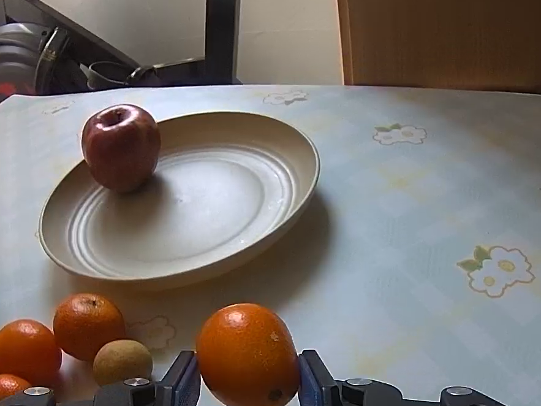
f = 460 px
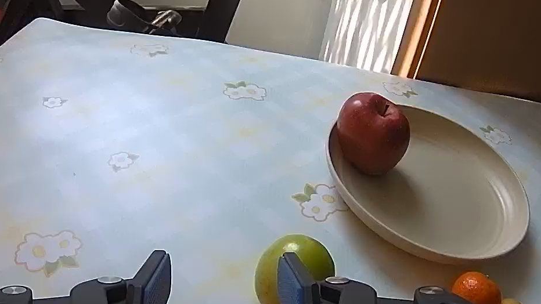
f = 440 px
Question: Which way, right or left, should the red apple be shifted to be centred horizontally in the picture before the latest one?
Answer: right

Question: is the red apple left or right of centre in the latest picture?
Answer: right

